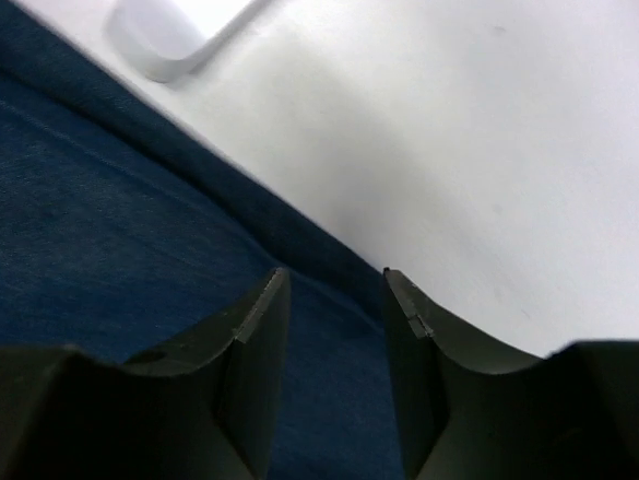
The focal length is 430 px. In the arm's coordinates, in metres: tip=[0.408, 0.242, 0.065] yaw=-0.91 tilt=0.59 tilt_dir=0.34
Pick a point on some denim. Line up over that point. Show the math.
Denim: pixel (98, 231)
Going straight down, the gripper lands at: (313, 232)
Gap right in the image ≈ -0.088 m
Gap up in the image ≈ 0.008 m
Image right, in the arm's axes = (cos(yaw), sin(yaw)) = (cos(-0.91), sin(-0.91)) = (0.614, -0.790)
Image up, in the arm's axes = (-sin(yaw), cos(yaw)) = (0.790, 0.614)
Move = gap right · image right + gap up · image up = -0.088 · (0.614, -0.790) + 0.008 · (0.790, 0.614) = (-0.048, 0.074) m
Goal = tip + move = (0.408, 0.242) + (-0.048, 0.074) = (0.360, 0.316) m
Distance to move = √((-0.048)² + 0.074²) = 0.088 m
Lined up before moving (within 0.02 m)? 0.088 ≥ 0.02, so no
